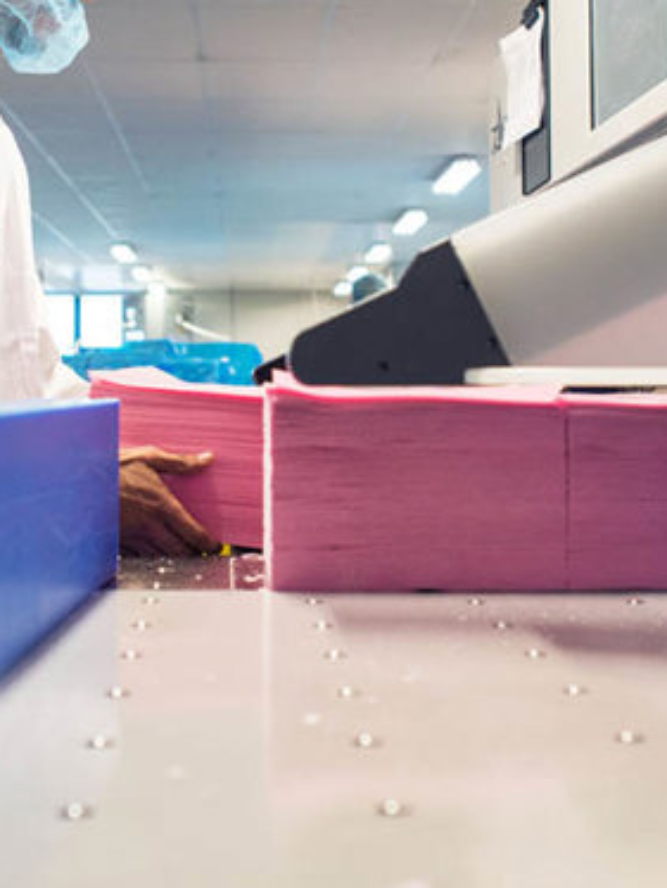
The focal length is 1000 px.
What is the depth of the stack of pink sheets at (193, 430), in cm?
117.8
